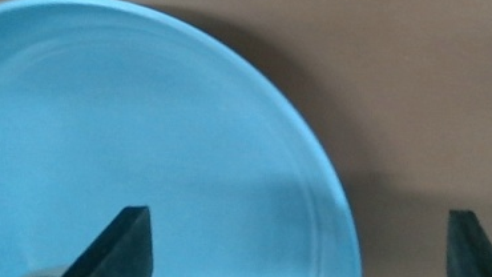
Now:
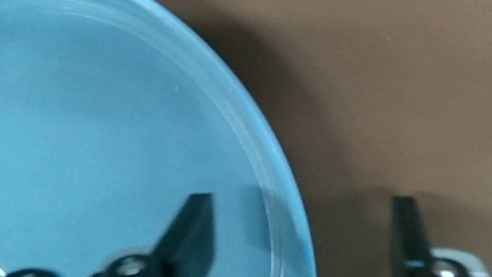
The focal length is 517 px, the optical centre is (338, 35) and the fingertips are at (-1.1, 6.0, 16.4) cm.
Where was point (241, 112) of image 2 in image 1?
[277, 112]
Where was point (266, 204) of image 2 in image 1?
[304, 187]
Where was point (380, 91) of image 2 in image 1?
[404, 86]
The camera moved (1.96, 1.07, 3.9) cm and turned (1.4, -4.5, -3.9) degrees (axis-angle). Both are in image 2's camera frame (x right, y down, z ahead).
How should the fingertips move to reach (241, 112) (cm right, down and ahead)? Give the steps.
In image 1: (277, 112)
Lens distortion: small
Corrected for the turn = (277, 112) rotated by (-1.4, 4.5, 3.9) degrees = (312, 121)
Shift in x = 312 - 241 = 71 px
Pixels from centre = 312 - 338 = -26 px
Depth = (focal length · move right - pixels from centre · move ahead) / shift = (517 · 1.96 - (-26) · 3.9) / 71 = (1013.32 - (-101.4)) / 71 = 1114.72 / 71 = 15.7 cm
Right of the camera = (x - centre x) · depth / focal length = (241 - 338) · 15.7 / 517 = -2.9 cm
Down from the camera = (y - centre y) · depth / focal length = (112 - 35) · 15.7 / 517 = 2.3 cm
From the fingertips = (right, down, depth) - fingertips = (-2.9, 2.3, 15.7) - (-1.1, 6.0, 16.4) = (-1.8, -3.7, -0.7) cm
Would the fingertips close on that exact spot? no
